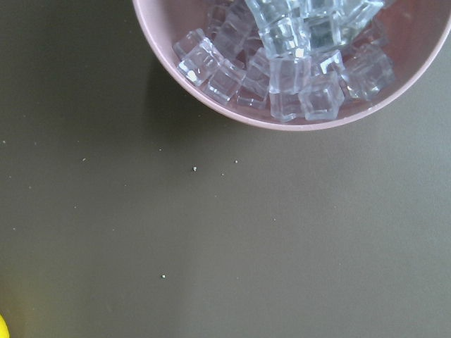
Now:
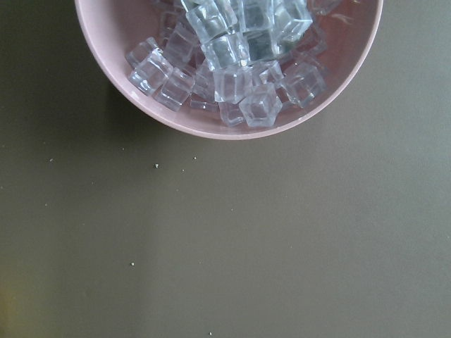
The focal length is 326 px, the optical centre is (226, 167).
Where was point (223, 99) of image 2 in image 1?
[278, 91]
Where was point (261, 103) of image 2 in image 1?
[325, 91]
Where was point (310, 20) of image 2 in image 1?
[380, 3]
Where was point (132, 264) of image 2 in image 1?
[163, 276]
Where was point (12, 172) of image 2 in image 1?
[42, 171]
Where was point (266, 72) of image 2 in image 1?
[329, 60]
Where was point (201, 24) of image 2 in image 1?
[258, 10]
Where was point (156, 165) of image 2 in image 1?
[194, 168]
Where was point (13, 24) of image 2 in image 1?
[54, 19]
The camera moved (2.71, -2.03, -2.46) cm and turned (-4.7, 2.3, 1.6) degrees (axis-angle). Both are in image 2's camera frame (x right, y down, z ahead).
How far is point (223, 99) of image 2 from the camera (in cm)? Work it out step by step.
Match in image 1: (278, 91)
Lens distortion: small
With the camera's turn undone = (278, 91) rotated by (4.7, -2.3, -1.6) degrees = (263, 61)
Disparity in x = 263 − 223 = 40 px
Pixels from centre = 263 − 226 = 37 px
Depth = (focal length × move right − pixels from centre × move ahead) / disparity = (326 × 2.71 − 37 × (-2.46)) / 40 = (883.46 − (-91.02)) / 40 = 974.48 / 40 = 24.4 cm
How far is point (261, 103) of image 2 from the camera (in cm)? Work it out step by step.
Match in image 1: (325, 91)
Lens distortion: small
With the camera's turn undone = (325, 91) rotated by (4.7, -2.3, -1.6) degrees = (310, 61)
Disparity in x = 310 − 261 = 49 px
Pixels from centre = 310 − 226 = 84 px
Depth = (focal length × move right − pixels from centre × move ahead) / disparity = (326 × 2.71 − 84 × (-2.46)) / 49 = (883.46 − (-206.64)) / 49 = 1090.1 / 49 = 22.2 cm
